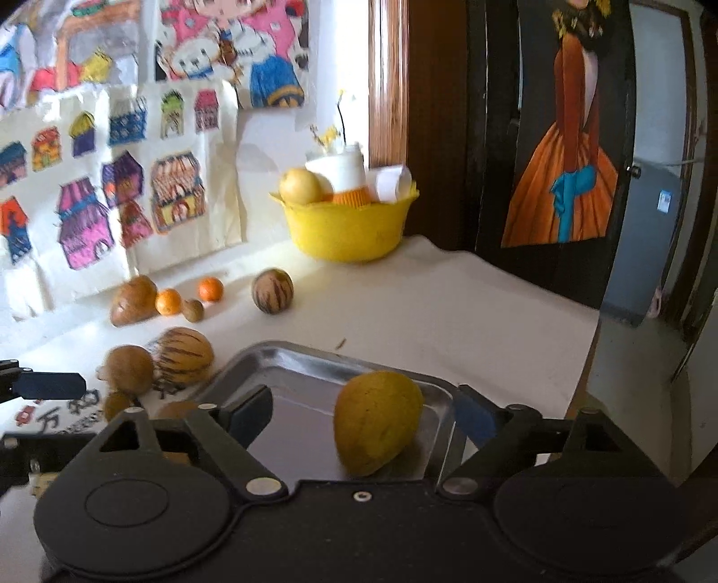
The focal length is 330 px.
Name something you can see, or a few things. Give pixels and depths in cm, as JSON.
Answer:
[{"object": "white-covered table", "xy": [471, 314], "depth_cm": 36.2}, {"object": "yellow mango-like fruit", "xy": [377, 428], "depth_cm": 18.1}, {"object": "brown pear-shaped fruit", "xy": [133, 299], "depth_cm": 32.1}, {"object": "yellow bowl", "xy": [345, 228], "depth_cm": 41.0}]

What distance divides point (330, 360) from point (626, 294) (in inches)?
69.88

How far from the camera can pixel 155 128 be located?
32.1 centimetres

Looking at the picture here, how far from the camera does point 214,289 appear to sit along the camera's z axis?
375mm

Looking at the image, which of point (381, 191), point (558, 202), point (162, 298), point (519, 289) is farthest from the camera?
point (558, 202)

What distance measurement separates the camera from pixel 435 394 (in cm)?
24.1

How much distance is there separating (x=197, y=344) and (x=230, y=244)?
269 mm

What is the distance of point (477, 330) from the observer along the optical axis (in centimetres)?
33.6

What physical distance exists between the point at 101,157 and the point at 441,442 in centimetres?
46.0

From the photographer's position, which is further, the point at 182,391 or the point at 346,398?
the point at 182,391

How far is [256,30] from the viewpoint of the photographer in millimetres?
348

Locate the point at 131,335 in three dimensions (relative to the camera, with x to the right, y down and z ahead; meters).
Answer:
(-0.268, 0.031, 0.319)

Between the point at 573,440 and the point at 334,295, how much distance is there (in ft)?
1.132

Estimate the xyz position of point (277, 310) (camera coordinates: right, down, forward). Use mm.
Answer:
(-94, 1, 359)

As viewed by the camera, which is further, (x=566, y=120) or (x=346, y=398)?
(x=566, y=120)

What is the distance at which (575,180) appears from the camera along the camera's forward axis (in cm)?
77.4

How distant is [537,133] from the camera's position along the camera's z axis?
2.124 ft

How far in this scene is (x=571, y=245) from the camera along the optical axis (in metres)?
0.902
